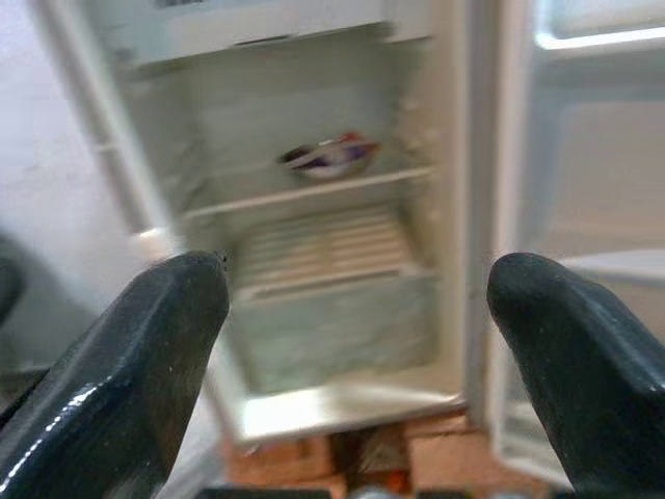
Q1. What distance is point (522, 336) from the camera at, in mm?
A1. 89 millimetres

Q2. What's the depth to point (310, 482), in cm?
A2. 80.9 centimetres

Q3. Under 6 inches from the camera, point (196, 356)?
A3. Yep

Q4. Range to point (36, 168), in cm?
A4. 90.9 centimetres

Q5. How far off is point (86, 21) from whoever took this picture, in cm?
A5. 43.9 centimetres

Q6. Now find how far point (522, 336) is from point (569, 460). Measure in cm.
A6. 2.4 centimetres

